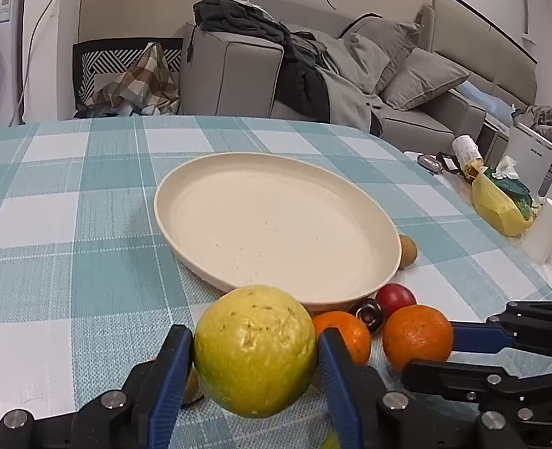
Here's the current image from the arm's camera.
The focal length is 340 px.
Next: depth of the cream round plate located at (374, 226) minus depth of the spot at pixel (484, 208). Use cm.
-33.5 cm.
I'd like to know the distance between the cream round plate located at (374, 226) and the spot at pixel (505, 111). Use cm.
221.8 cm.
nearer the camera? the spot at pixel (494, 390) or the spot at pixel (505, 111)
The spot at pixel (494, 390).
